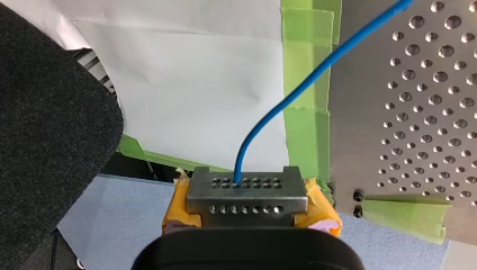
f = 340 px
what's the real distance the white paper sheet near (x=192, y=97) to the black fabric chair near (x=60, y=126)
~17.3 centimetres
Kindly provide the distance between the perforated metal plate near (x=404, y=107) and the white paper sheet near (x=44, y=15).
~40.7 centimetres
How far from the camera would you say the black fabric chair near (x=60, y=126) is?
~41.4 centimetres
